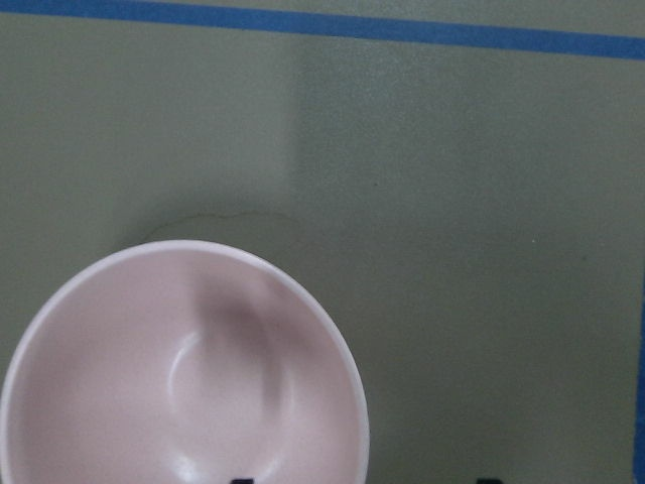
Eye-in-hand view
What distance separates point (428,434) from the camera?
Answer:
7.7 inches.
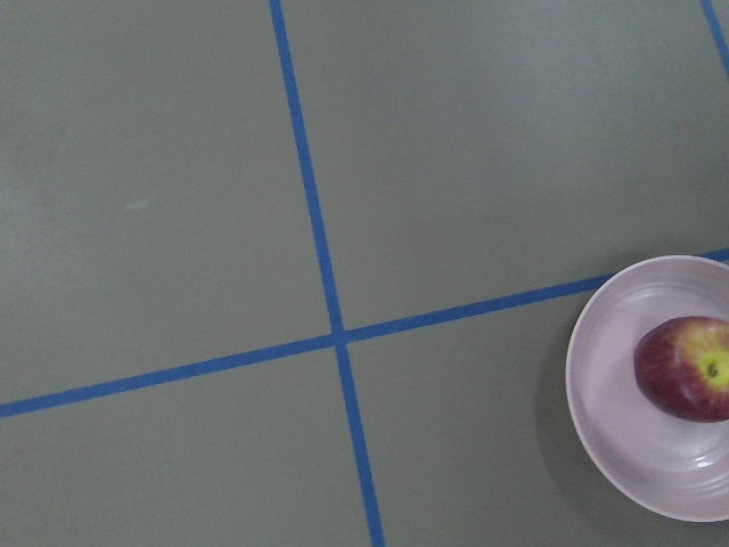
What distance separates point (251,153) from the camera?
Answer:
17.8 inches.
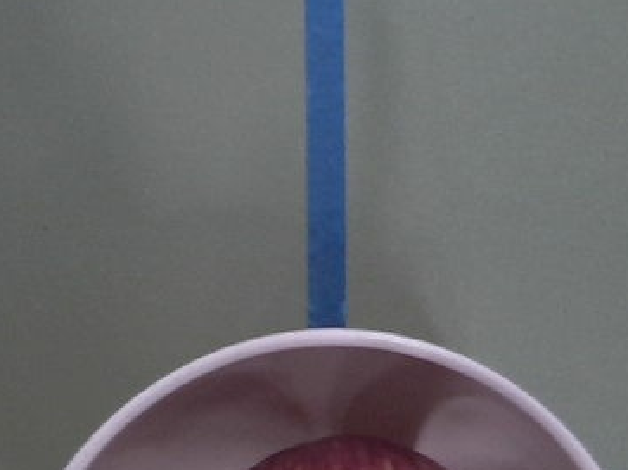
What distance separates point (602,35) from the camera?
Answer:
8.1 inches.
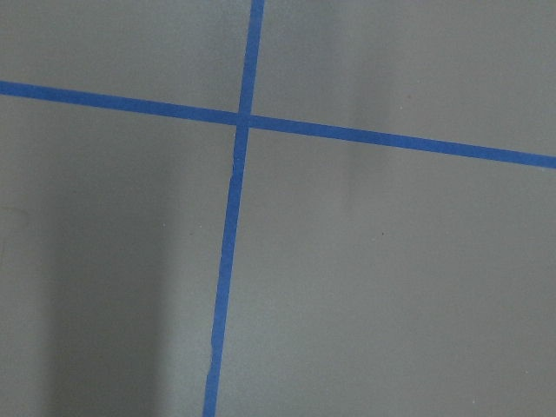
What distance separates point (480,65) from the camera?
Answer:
13.3 inches.
